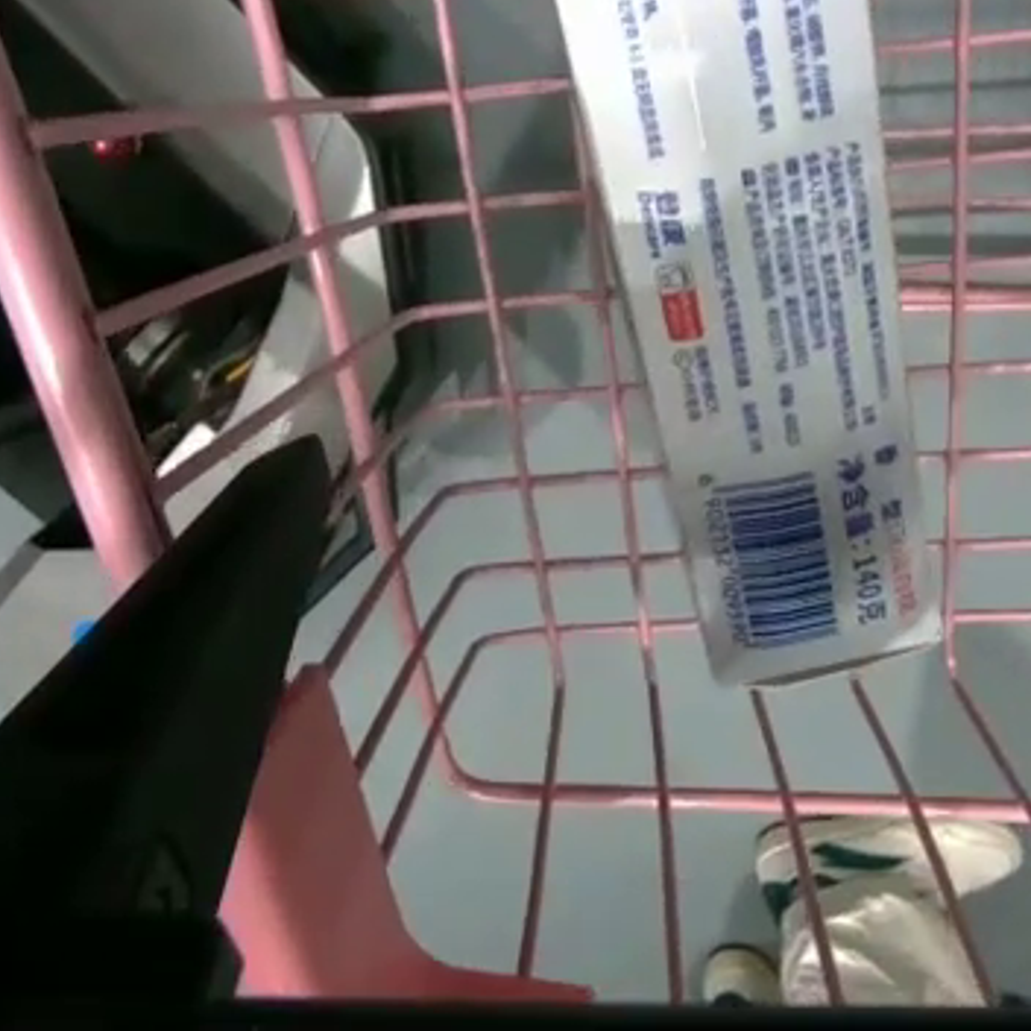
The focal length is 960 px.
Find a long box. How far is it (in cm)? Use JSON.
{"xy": [754, 300], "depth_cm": 14.4}
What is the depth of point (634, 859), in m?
1.09
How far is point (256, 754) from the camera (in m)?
0.10
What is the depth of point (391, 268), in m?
0.63
